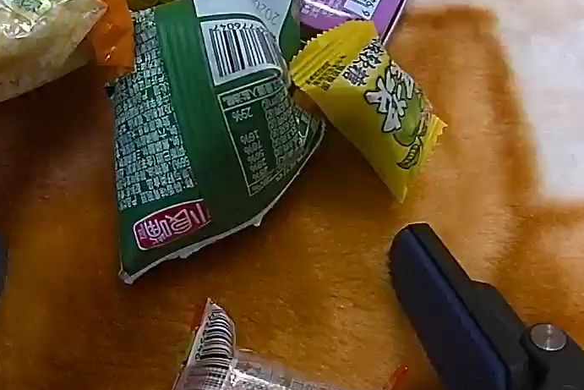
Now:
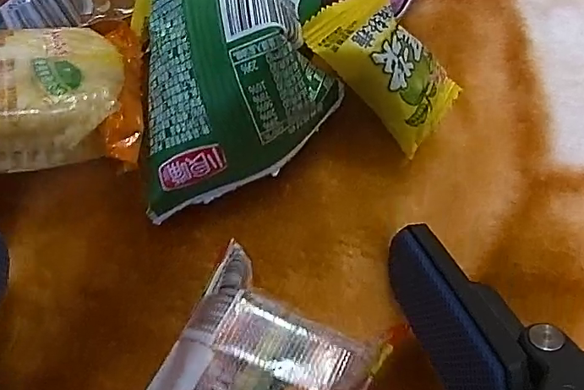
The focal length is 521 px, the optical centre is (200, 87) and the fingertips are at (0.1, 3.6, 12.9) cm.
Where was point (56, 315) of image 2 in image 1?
[20, 389]
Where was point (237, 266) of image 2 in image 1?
[221, 330]
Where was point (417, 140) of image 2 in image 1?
[408, 182]
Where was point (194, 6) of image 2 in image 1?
[173, 40]
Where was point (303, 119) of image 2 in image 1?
[290, 165]
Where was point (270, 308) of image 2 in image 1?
[266, 375]
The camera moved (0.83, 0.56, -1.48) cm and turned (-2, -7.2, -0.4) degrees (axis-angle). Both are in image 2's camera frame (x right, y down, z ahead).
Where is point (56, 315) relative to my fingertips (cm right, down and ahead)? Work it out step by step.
In image 1: (20, 389)
Lens distortion: too large to triangulate
Depth by eye ≈ 11.4 cm
Right of the camera ≈ -3.5 cm
Down from the camera ≈ 5.5 cm
Offset = (right, down, depth) - fingertips = (-3.5, 5.5, 11.4) - (0.1, 3.6, 12.9) = (-3.6, 1.9, -1.5) cm
Between the fingers? maybe
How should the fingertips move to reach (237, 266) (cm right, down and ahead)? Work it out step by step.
In image 1: (221, 330)
Lens distortion: large, but it has little effect on this depth
Without the rotation = (221, 330) rotated by (2, 7.2, 0.4) degrees = (285, 311)
Parallax in x = 285 - 237 = 48 px
Pixels from centre = 285 - 200 = 85 px
Depth = (focal length · move right - pixels from centre · move ahead) / parallax = (521 · 0.83 - 85 · (-1.48)) / 48 = (432.43 - (-125.8)) / 48 = 558.23 / 48 = 11.6 cm
Right of the camera ≈ 0.9 cm
Down from the camera ≈ 4.2 cm
Offset = (right, down, depth) - fingertips = (0.9, 4.2, 11.6) - (0.1, 3.6, 12.9) = (0.8, 0.6, -1.3) cm
Between the fingers? yes
